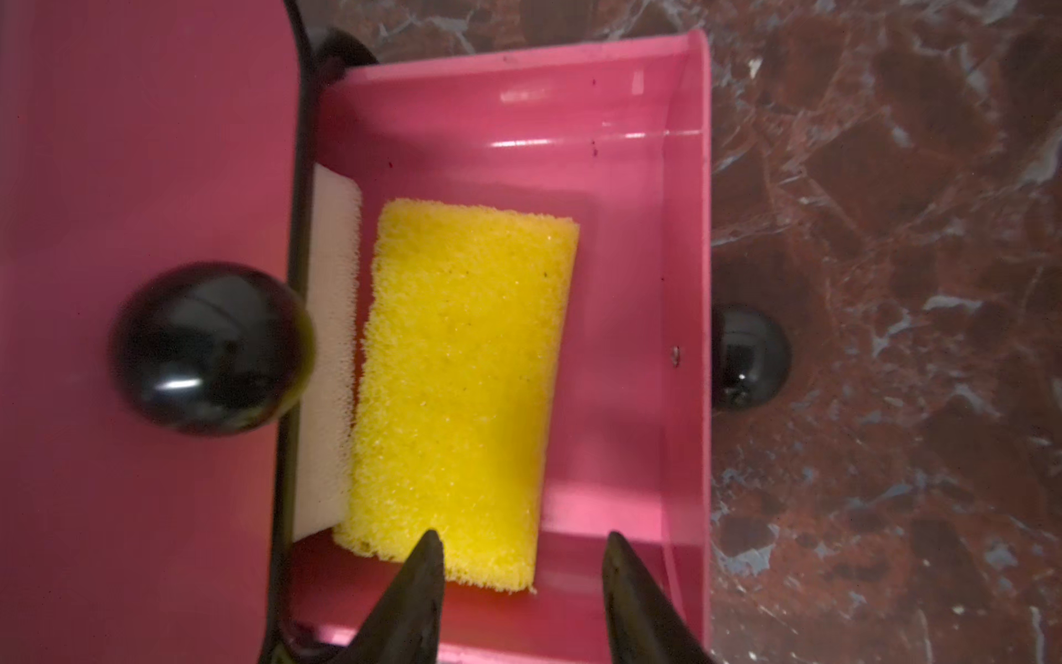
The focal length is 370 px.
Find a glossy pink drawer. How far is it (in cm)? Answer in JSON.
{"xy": [631, 231], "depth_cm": 13.7}
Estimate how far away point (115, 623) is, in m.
0.07
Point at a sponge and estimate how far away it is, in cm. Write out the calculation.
Location: (466, 391)
Edge pixels: (359, 381), (550, 407)
Size in the image = √((550 - 359)² + (407 - 381)²) = 193 px
True size ≈ 6.6 cm
Depth = focal length · true size / size in the image = 370 · 6.6 / 193 = 12.7 cm
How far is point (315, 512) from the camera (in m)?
0.12
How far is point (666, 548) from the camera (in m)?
0.13
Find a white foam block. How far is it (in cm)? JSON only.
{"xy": [330, 344], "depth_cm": 11.9}
